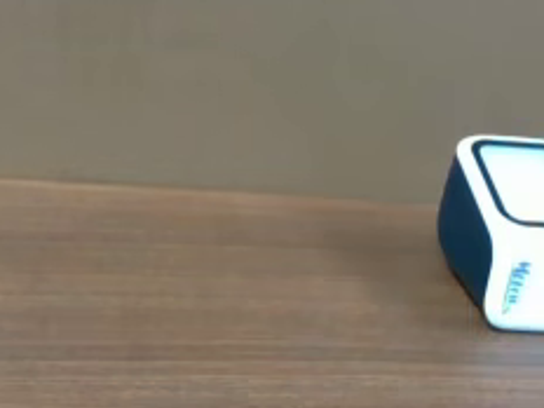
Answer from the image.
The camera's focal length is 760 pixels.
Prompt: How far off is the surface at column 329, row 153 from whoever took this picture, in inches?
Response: Depth: 25.3in.

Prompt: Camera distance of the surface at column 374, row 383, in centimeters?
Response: Approximately 42.4cm.

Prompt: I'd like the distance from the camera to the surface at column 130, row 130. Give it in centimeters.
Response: Its depth is about 60.8cm.

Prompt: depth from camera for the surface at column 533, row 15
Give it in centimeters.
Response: Looks like 61.7cm.

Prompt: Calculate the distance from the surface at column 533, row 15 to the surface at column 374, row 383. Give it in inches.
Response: Straight line: 13.3in.

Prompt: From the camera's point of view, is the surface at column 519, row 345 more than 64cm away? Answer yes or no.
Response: no

